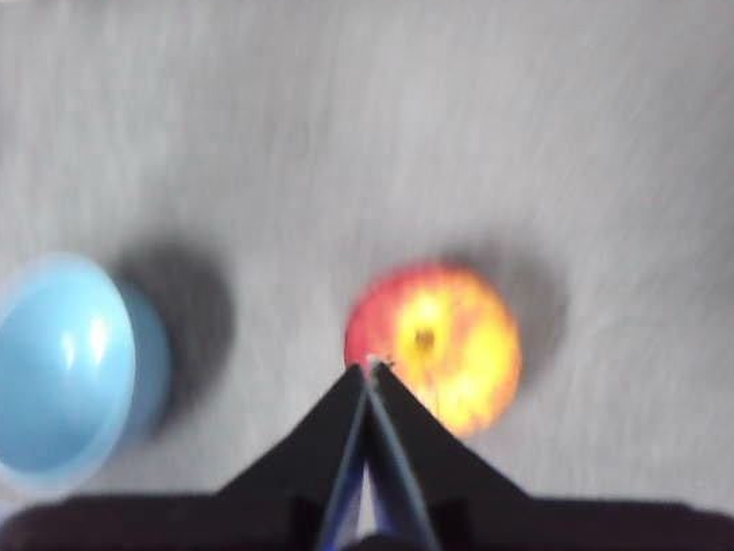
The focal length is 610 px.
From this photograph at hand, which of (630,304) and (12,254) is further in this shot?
(12,254)

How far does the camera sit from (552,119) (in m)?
0.305

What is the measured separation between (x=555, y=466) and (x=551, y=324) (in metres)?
0.063

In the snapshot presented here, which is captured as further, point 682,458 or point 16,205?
point 16,205

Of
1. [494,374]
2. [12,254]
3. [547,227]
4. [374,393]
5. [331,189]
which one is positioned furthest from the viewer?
[12,254]

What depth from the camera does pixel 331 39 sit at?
371 mm

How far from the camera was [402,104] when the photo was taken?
1.120 ft

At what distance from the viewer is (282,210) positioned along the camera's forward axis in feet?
1.183

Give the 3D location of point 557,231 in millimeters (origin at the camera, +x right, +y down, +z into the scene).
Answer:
(93, -21, 294)

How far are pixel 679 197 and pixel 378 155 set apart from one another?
6.06 inches

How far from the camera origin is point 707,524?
5.7 cm

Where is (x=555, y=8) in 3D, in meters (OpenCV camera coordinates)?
(0.099, -0.140, 0.317)

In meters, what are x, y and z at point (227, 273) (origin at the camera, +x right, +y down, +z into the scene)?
(-0.084, -0.001, 0.368)

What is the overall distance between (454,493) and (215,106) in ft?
1.195

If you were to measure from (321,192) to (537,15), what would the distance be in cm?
15.1

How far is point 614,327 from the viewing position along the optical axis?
276 millimetres

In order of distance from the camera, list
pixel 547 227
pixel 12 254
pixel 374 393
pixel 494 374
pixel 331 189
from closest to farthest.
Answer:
pixel 374 393
pixel 494 374
pixel 547 227
pixel 331 189
pixel 12 254

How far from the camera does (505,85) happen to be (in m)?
0.319

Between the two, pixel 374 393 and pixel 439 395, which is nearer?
pixel 374 393

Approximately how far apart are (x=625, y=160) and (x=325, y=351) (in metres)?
0.179

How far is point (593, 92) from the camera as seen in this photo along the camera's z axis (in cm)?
30.0

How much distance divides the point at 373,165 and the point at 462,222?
0.064 metres

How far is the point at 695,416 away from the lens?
257 millimetres
